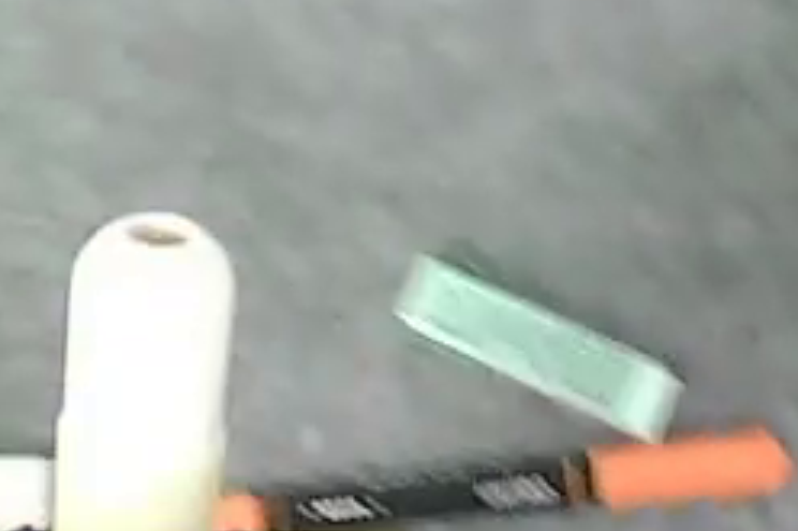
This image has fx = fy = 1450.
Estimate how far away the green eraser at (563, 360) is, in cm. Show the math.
Physical size ≈ 6.6 cm
Edge pixels: (405, 287), (673, 411)
Size in pixels = √((673 - 405)² + (411 - 287)²) = 295 px
Distance = focal length × physical size / size in pixels = 1450 × 6.6 / 295 = 32.4 cm
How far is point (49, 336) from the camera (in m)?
0.35
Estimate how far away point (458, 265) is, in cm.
33.9
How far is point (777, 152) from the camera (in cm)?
33.5
